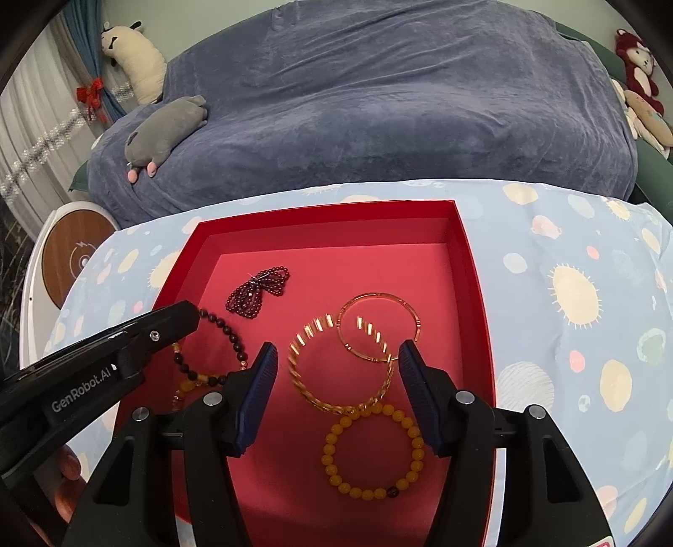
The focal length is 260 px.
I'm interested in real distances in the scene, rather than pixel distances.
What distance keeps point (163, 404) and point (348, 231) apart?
0.740 feet

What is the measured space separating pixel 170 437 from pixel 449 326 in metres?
0.18

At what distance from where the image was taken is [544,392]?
126 millimetres

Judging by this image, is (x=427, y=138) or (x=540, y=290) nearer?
(x=540, y=290)

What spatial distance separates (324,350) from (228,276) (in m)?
0.13

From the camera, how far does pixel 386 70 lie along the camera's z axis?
0.70 meters

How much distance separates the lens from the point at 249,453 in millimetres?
145

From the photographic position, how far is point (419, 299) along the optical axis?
0.19m

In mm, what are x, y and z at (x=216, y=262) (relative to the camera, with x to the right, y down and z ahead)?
(-131, -23, 261)

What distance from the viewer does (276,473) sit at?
134 millimetres

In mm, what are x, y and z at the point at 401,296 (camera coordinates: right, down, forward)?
(49, 10, 196)

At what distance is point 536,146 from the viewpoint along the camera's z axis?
0.50 meters

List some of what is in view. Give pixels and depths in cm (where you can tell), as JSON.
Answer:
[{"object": "blurred gold chain bangle", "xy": [337, 370]}, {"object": "shallow red cardboard tray", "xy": [467, 269], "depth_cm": 15.5}]

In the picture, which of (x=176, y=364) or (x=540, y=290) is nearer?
(x=540, y=290)

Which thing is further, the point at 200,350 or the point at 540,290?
the point at 200,350

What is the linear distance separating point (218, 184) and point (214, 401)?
2.658ft

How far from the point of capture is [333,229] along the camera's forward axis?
223 mm

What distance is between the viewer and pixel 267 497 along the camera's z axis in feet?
0.41
